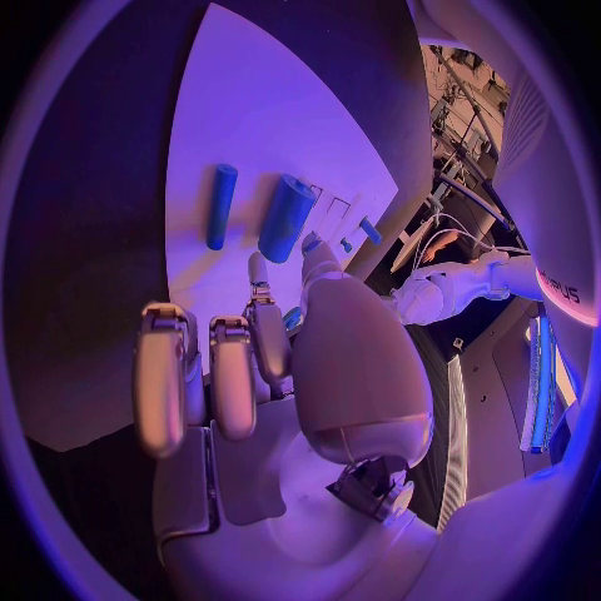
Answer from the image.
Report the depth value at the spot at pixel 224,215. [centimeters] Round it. 11 cm.
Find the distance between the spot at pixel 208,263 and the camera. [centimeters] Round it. 14 cm.
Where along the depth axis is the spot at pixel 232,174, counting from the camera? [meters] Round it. 0.09 m.
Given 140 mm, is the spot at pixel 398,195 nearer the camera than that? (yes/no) No.
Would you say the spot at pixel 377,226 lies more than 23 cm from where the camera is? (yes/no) Yes.
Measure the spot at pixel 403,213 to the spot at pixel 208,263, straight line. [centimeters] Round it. 56 cm.
